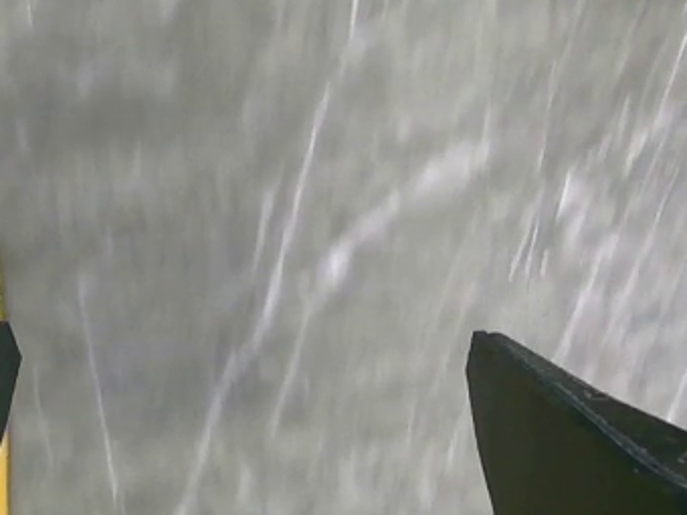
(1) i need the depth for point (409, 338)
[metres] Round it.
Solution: About 0.38m.
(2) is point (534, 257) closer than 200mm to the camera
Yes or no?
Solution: no
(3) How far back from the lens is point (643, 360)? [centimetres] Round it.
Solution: 47cm or so.
